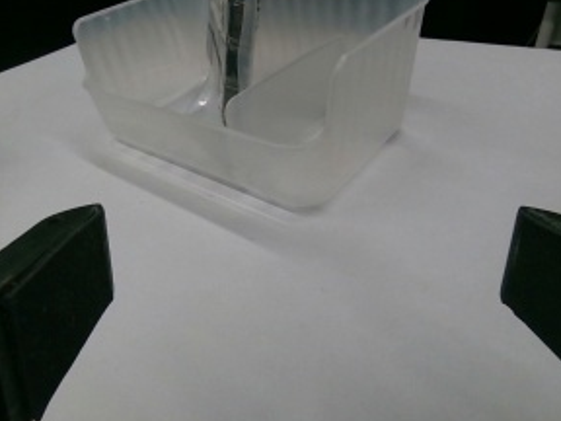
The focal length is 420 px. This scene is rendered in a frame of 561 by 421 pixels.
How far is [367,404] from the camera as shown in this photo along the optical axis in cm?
16.7

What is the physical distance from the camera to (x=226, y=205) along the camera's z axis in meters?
0.269

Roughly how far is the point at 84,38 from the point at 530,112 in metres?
0.341

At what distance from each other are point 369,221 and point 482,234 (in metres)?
0.059

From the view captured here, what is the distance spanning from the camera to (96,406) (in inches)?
6.92

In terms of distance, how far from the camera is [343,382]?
0.174 metres

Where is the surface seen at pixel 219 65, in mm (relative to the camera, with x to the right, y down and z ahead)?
(-39, -92, 266)

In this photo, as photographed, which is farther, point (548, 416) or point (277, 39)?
point (277, 39)

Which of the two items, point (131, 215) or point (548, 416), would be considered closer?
point (548, 416)

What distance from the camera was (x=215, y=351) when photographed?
7.49 inches

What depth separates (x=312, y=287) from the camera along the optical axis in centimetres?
21.3

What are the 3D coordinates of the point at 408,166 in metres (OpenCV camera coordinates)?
(0.084, -0.029, 0.281)

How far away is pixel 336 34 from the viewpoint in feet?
1.024

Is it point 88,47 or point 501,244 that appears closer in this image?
point 501,244

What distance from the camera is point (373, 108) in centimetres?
25.2

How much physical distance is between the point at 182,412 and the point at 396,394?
8.6 centimetres

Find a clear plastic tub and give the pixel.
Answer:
(314, 147)

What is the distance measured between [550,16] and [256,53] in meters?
1.408
